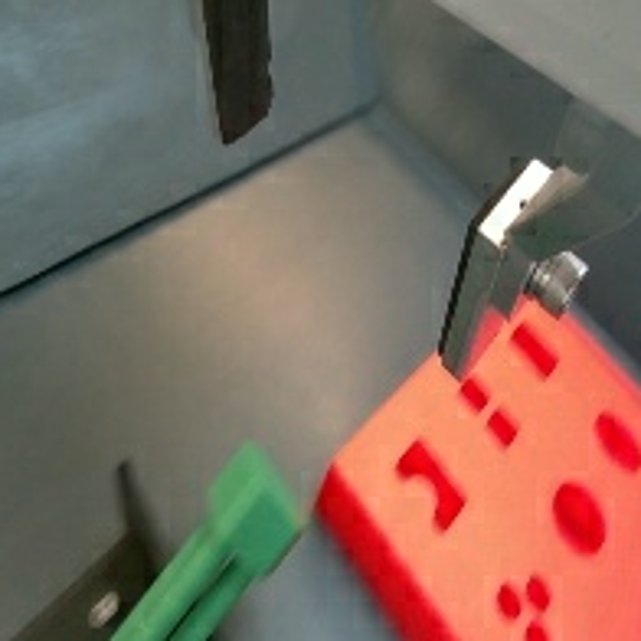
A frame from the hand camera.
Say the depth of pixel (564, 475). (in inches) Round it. Roughly 13in from the viewpoint.
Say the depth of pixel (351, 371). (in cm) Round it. Its depth is about 40cm.
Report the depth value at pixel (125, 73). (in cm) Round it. Approximately 41cm.
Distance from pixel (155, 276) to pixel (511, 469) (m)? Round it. Around 0.28m.
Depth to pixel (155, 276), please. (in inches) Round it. I'd say 16in.
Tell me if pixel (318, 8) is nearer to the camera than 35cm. no
